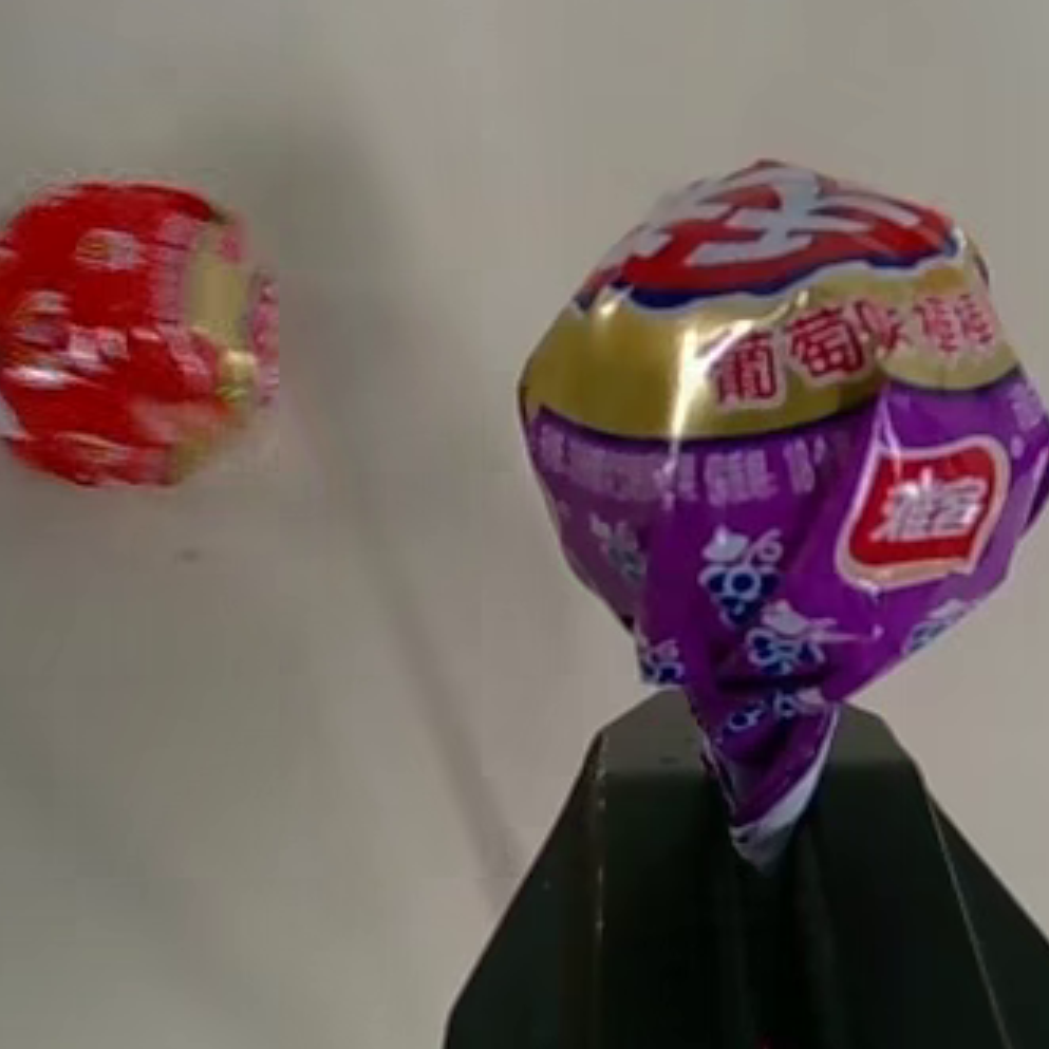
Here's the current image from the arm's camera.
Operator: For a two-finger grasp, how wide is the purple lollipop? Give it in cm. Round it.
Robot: 3 centimetres
